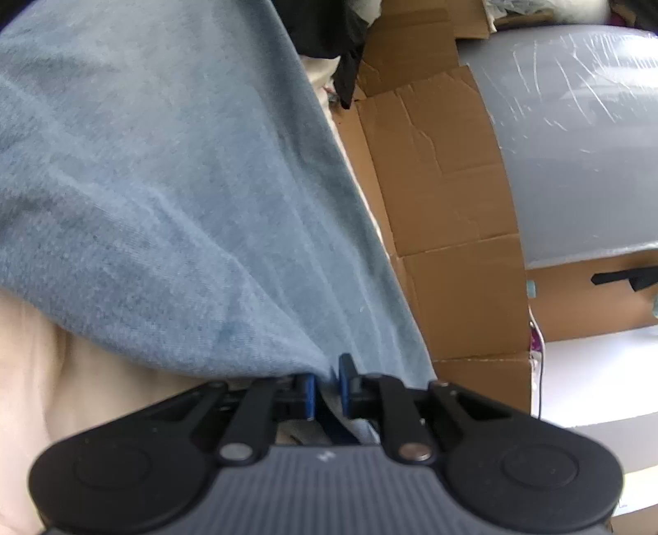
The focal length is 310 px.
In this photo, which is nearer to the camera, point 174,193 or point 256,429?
point 256,429

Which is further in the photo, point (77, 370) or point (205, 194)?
point (205, 194)

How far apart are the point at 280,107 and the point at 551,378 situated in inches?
30.27

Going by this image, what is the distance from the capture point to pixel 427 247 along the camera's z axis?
51.2cm

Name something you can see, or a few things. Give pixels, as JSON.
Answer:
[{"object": "cream bed cover", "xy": [37, 371]}]

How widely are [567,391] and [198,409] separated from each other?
0.755m

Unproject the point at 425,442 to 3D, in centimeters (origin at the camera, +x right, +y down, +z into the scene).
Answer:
(2.4, 3.8, 6.3)

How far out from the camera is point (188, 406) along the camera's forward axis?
8.3 centimetres

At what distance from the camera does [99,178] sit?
101 millimetres

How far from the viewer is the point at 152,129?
0.416ft

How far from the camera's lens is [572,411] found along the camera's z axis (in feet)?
1.465

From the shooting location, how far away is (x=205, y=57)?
5.82 inches

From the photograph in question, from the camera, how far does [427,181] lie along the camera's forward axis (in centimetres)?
48.5

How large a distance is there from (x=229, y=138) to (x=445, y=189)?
1.336ft

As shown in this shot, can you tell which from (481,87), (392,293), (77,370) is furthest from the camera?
(481,87)

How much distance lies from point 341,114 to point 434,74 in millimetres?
207

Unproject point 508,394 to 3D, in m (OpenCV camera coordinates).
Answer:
(0.339, 0.203, 0.465)

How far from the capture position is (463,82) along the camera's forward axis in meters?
0.398
